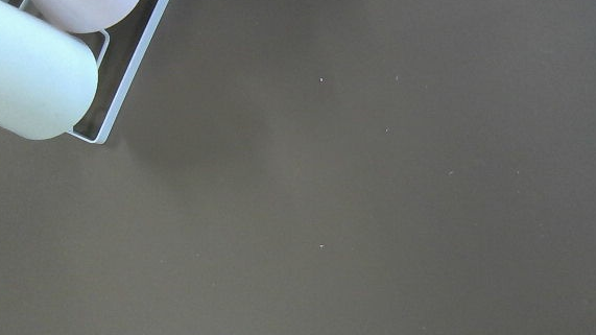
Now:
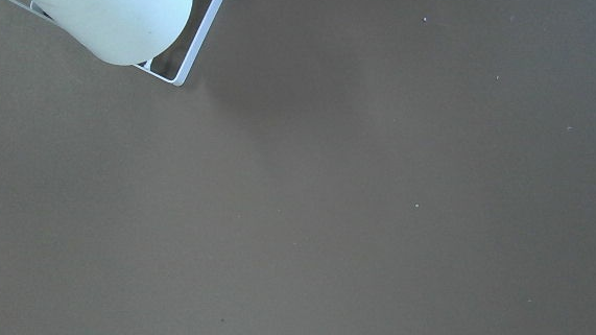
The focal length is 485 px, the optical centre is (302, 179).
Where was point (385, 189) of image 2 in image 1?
[292, 233]
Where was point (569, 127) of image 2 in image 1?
[450, 173]
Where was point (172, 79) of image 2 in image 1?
[94, 139]
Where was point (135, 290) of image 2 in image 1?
[68, 334]
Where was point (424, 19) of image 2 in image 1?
[320, 79]
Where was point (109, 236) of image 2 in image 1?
[42, 285]
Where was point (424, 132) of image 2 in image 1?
[324, 180]
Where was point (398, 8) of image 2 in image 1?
[296, 70]
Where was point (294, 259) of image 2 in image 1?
[213, 299]
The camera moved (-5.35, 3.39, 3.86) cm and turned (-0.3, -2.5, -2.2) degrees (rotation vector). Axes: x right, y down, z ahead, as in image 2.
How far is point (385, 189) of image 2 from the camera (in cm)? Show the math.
In image 1: (292, 233)
Lens distortion: small
Without the rotation = (292, 233) rotated by (0.3, 2.5, 2.2) degrees = (311, 230)
Disparity in x = 311 − 385 = -74 px
Pixels from centre = 311 − 302 = 9 px
Depth = (focal length × move right − pixels from centre × move ahead) ÷ disparity = (485 × (-5.35) − 9 × 3.86) ÷ (-74) = (-2594.75 − 34.74) ÷ (-74) = -2629.49 ÷ (-74) = 35.5 cm
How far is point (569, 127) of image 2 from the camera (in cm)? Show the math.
In image 1: (450, 173)
Lens distortion: small
Without the rotation = (450, 173) rotated by (0.3, 2.5, 2.2) degrees = (474, 177)
Disparity in x = 474 − 569 = -95 px
Pixels from centre = 474 − 302 = 172 px
Depth = (focal length × move right − pixels from centre × move ahead) ÷ disparity = (485 × (-5.35) − 172 × 3.86) ÷ (-95) = (-2594.75 − 663.92) ÷ (-95) = -3258.67 ÷ (-95) = 34.3 cm
